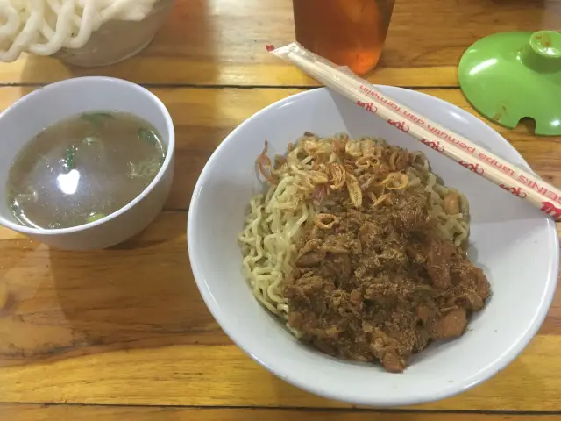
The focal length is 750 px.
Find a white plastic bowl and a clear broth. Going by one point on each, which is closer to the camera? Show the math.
White plastic bowl: at (493, 250), depth ≈ 42.8 cm
Clear broth: at (83, 169), depth ≈ 48.3 cm
Comparison: 42.8 < 48.3
Closer: white plastic bowl
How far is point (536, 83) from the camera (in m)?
0.53
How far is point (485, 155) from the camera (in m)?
0.42
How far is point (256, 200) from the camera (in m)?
0.46
